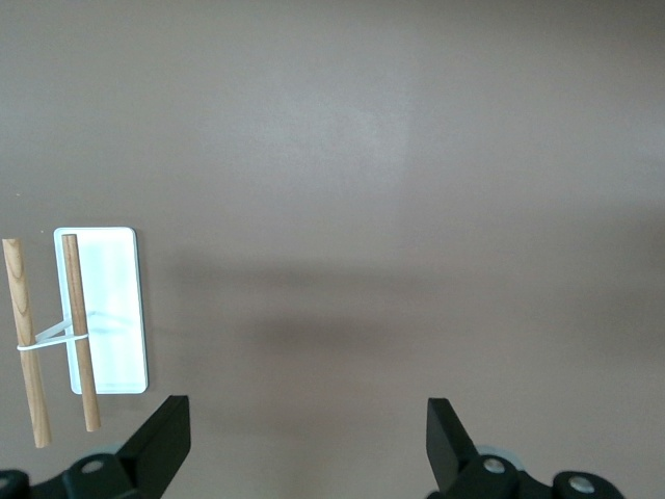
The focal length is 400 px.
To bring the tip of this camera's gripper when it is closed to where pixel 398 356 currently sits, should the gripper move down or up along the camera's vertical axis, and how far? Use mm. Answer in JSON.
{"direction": "down", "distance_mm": 86}

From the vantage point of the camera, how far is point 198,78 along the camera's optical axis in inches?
20.26

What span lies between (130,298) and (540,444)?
0.644 meters

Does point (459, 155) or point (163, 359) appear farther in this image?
point (163, 359)

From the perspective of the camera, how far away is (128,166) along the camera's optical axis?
530 mm

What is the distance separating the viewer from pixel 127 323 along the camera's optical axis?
0.559 meters

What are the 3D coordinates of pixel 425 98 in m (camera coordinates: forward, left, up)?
(0.526, -0.118, 0.204)

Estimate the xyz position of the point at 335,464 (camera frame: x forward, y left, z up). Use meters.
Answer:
(0.609, 0.001, -0.319)

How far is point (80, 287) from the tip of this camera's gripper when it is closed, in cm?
40.7

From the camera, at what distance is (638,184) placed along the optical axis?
0.552m

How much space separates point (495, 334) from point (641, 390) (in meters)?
0.248

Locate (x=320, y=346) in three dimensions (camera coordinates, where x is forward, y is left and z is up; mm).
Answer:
(578, 22, -133)

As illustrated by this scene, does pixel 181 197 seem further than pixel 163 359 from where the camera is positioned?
No

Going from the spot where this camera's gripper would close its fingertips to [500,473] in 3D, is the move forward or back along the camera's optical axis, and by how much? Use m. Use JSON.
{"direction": "back", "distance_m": 0.064}

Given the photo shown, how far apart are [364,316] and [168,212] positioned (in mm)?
304

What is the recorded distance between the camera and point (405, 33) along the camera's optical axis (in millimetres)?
513

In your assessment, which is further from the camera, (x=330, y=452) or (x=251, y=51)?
(x=330, y=452)

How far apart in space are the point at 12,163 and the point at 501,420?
0.774m

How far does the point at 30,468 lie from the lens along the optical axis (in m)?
0.597

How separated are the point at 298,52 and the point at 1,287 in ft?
1.690

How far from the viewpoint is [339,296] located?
0.567 metres

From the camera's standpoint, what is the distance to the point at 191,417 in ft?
1.937

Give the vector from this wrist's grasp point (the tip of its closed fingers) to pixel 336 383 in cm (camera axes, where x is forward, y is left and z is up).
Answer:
(42.3, -1.1, -12.6)

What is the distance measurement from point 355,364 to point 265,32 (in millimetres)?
463

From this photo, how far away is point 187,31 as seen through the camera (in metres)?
0.505
